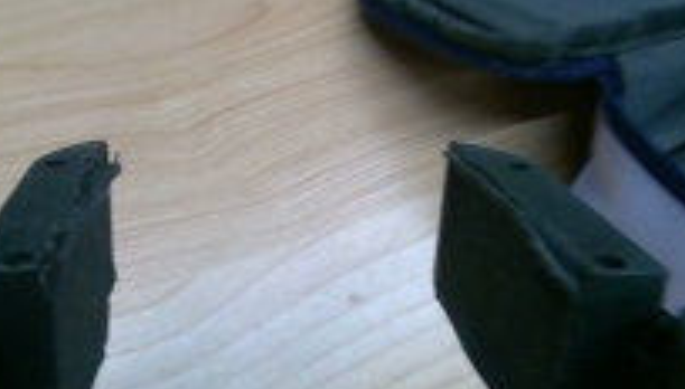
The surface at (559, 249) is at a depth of 3.2 inches.
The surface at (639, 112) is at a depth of 8.6 inches.
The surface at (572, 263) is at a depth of 3.1 inches.
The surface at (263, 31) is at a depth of 9.6 inches.
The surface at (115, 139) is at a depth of 8.1 inches.
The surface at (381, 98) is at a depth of 9.2 inches.
